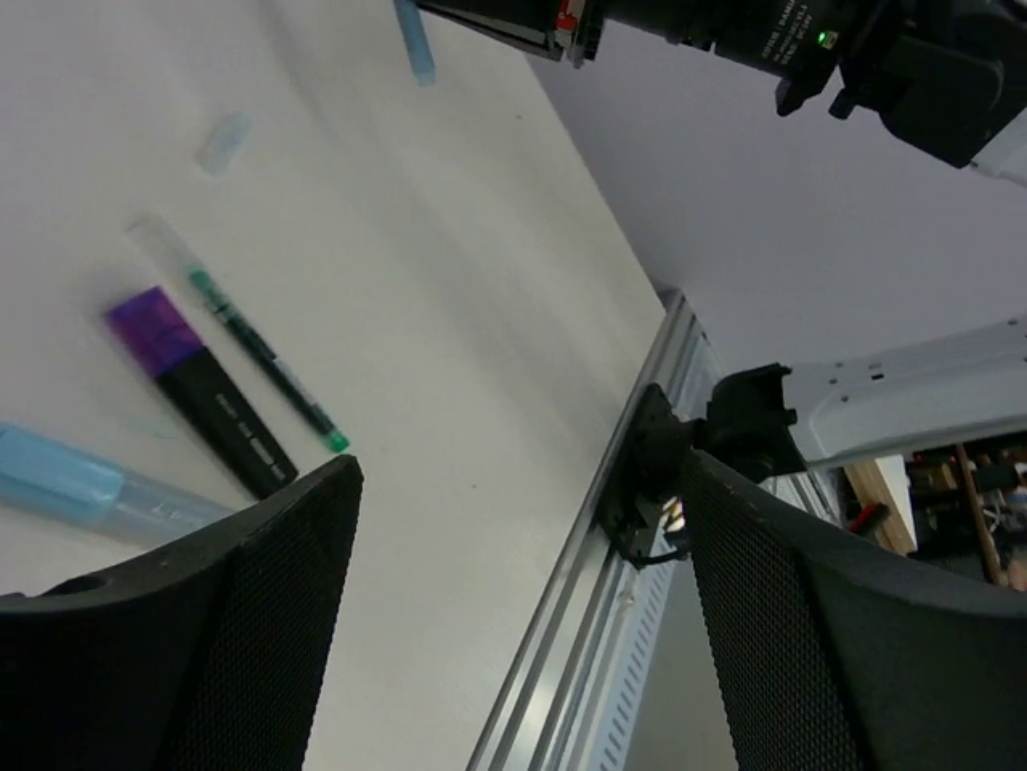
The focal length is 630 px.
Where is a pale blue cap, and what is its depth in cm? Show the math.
Location: (48, 477)
Endpoints: (40, 511), (65, 445)
Size in pixels = √((65 − 40)² + (511 − 445)²) = 71 px
Real size ≈ 2.4 cm
Depth = focal length × real size ÷ size in pixels = 630 × 2.4 ÷ 71 = 21.3 cm
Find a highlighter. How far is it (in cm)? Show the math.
Location: (151, 328)
Endpoints: (180, 411), (226, 375)
Size in pixels = √((226 − 180)² + (411 − 375)²) = 58 px
Real size ≈ 2.5 cm
Depth = focal length × real size ÷ size in pixels = 630 × 2.5 ÷ 58 = 27.2 cm
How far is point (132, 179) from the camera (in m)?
0.288
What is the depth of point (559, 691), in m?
0.415
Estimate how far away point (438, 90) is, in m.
0.510
